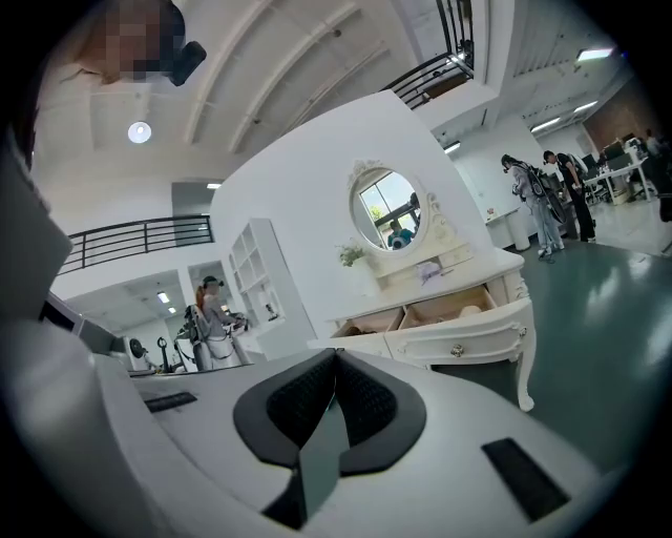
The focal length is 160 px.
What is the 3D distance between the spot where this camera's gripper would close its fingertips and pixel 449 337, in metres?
0.376

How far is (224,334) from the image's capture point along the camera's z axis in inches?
63.51

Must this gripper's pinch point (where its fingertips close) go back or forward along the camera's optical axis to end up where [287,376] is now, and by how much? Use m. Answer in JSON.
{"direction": "back", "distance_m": 0.036}

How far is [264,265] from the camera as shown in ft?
4.982

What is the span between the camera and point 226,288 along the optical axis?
317.3 cm

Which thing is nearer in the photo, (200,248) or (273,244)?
(273,244)

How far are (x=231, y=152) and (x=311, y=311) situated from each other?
20.616 feet

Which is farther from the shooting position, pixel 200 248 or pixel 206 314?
pixel 200 248

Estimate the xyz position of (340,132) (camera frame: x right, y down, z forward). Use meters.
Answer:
(0.036, -1.060, 1.017)

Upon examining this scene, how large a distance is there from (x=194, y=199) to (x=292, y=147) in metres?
4.266

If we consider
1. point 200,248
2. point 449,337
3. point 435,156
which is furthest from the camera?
point 200,248

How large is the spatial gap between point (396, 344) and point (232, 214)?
117.82 inches

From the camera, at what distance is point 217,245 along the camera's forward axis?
322.4cm

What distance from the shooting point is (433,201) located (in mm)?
783

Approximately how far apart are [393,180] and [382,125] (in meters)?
0.410

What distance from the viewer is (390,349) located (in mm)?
448

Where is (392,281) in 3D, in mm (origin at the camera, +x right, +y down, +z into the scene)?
(367, 84, 999)

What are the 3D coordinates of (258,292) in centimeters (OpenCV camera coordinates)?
(-99.7, 31.6, 191.1)

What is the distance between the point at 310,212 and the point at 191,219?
12.900ft

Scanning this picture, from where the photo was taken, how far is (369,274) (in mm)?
901

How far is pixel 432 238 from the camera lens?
830 millimetres

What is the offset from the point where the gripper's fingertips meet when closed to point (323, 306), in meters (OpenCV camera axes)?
(-0.109, 0.312, 1.377)

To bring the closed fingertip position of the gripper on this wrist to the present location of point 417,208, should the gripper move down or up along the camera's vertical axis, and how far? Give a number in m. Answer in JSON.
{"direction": "up", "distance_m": 0.415}

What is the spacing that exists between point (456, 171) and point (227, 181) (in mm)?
3430

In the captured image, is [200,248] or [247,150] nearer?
[200,248]

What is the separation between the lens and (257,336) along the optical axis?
1.239 meters

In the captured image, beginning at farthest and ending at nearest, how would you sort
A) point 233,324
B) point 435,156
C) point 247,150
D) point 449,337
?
point 247,150, point 233,324, point 435,156, point 449,337
